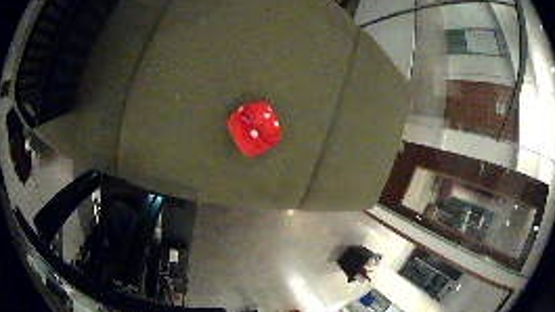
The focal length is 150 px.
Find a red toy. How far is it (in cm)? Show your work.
Position in the image: (254, 126)
Opposite edges: (243, 104), (266, 149)
Span in the image = √((266 - 243)² + (149 - 104)²) = 51 px
Real span ≈ 10.7 cm
Depth = focal length · real span / span in the image = 150 · 10.7 / 51 = 31.5 cm
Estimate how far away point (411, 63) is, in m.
1.511
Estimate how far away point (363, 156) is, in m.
0.594
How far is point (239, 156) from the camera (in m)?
0.389
